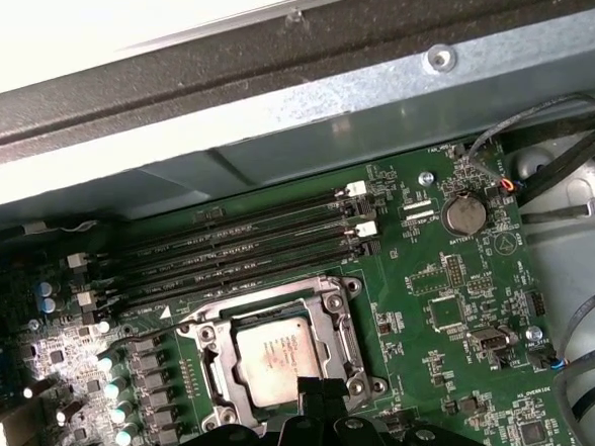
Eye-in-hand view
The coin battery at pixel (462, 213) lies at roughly two hundred nine millimetres from the camera.
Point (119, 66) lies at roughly sixty-seven millimetres from the camera.
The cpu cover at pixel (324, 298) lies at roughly two hundred eleven millimetres from the camera.
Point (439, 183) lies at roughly two hundred sixteen millimetres from the camera.
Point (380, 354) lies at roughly two hundred fifteen millimetres from the camera.
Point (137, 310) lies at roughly two hundred eighteen millimetres from the camera.
